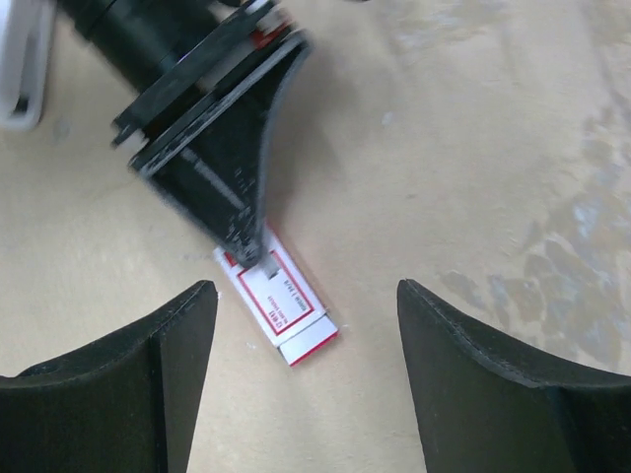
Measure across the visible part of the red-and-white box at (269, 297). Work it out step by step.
Actual span ≈ 3.7 cm
Edges: (250, 310), (302, 275)
Apparent span = √((302 − 250)² + (310 − 275)²) = 63 px
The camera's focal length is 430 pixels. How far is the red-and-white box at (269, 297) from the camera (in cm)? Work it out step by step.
Distance = focal length × actual span / apparent span = 430 × 3.7 / 63 = 25.3 cm
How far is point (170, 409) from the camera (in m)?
0.10
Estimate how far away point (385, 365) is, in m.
0.26
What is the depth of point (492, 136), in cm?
27.2
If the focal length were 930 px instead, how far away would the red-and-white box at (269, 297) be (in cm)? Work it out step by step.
Distance = focal length × actual span / apparent span = 930 × 3.7 / 63 = 54.6 cm
